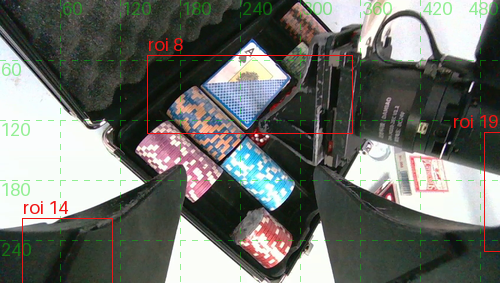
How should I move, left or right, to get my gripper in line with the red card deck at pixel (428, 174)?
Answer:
right
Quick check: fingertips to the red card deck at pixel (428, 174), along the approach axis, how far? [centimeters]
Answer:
about 12.2 centimetres
